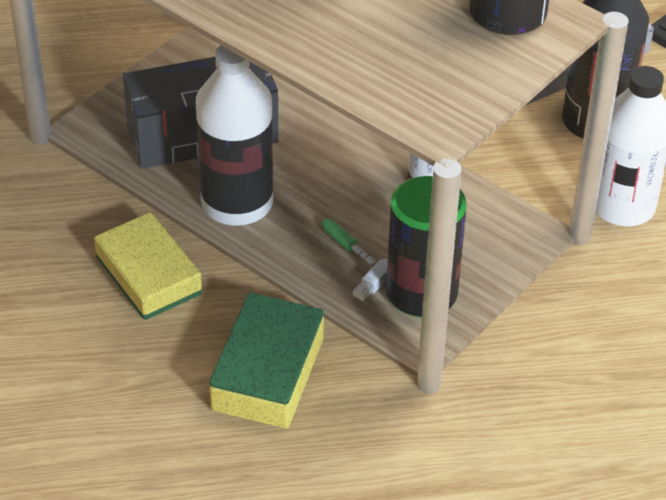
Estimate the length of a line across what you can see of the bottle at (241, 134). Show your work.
Real size ~ 6.8 cm
Edges: (197, 135), (271, 134)
Apparent size = sqrt((271 - 197)**2 + (135 - 134)**2) = 74 px
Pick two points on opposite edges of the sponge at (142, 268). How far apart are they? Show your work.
Real size ~ 6.6 cm
Edges: (119, 287), (176, 243)
Apparent size = sqrt((176 - 119)**2 + (287 - 243)**2) = 72 px
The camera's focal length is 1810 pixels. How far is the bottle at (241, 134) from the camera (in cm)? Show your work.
Depth = focal length * real size / apparent size = 1810 * 6.8 / 74 = 166.3 cm
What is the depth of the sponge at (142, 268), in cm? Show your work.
Depth = focal length * real size / apparent size = 1810 * 6.6 / 72 = 165.9 cm
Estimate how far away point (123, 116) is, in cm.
181.3
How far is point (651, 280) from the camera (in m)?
1.679
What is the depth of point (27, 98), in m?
1.749
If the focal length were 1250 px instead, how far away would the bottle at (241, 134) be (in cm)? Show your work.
Depth = focal length * real size / apparent size = 1250 * 6.8 / 74 = 114.9 cm
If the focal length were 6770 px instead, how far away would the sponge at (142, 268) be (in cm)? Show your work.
Depth = focal length * real size / apparent size = 6770 * 6.6 / 72 = 620.6 cm
